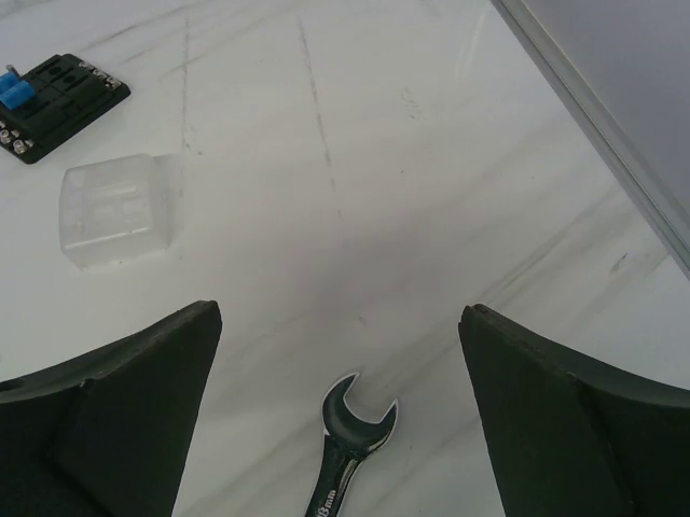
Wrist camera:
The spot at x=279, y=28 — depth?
34.1 cm

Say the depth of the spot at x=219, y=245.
23.6 cm

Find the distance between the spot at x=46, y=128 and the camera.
26.6 cm

